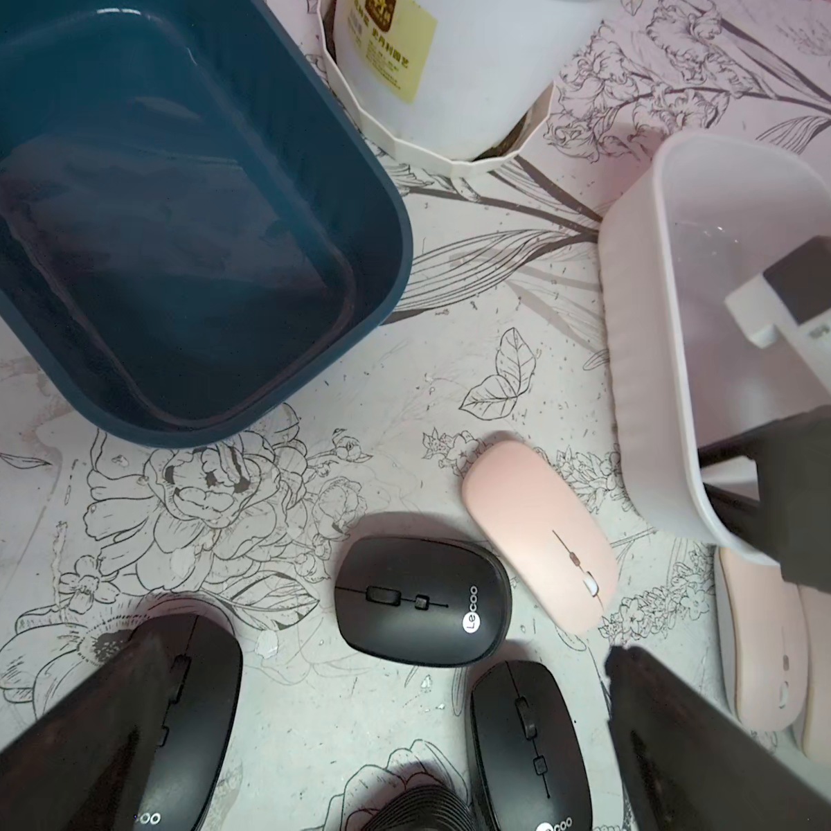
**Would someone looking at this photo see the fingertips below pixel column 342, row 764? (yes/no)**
no

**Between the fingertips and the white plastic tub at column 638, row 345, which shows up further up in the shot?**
the white plastic tub at column 638, row 345

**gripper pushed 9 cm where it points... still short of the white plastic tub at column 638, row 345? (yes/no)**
yes

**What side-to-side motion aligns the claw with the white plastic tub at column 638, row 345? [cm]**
15.5 right

